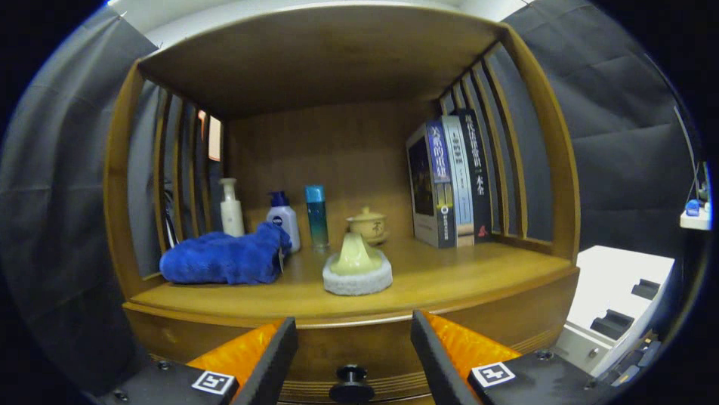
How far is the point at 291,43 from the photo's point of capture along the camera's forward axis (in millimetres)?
291

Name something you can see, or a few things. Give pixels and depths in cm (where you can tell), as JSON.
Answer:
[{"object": "dark round knob", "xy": [351, 383]}, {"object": "white bottle", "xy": [231, 207], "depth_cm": 47.5}, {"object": "countertop", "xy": [450, 277], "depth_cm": 25.8}, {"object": "white box", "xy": [616, 300]}, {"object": "blue towel", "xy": [227, 258], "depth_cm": 26.9}, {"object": "teal can", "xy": [316, 215], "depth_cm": 49.2}]

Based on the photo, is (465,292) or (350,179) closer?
(465,292)

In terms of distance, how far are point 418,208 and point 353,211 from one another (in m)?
0.152

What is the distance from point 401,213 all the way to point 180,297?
0.490 m

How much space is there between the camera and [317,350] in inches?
7.16

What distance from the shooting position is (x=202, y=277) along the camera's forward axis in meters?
0.265

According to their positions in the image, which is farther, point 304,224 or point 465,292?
point 304,224

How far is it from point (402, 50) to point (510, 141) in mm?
247

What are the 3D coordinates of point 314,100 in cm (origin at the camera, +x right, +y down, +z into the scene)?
(-10.2, -27.7, 52.9)

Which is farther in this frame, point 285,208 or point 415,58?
point 285,208

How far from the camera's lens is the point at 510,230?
0.358 meters

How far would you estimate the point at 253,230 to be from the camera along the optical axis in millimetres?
561

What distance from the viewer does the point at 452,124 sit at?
398 millimetres

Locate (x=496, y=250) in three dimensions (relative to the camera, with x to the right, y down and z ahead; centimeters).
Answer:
(21.3, 8.1, 33.4)

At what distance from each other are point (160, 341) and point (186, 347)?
0.047 m

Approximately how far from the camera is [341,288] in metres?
0.240

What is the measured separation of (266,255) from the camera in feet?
0.948
